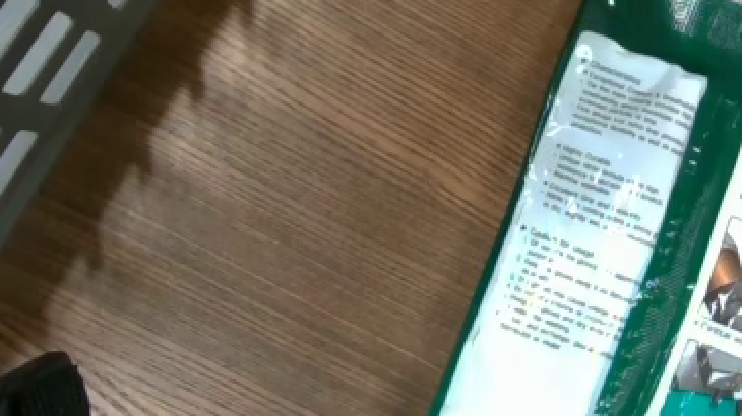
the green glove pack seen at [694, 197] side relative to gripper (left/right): Right
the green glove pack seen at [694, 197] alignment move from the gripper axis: Right 9.7 cm; down 4.8 cm
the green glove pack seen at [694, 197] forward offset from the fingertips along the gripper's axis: 14.0 cm
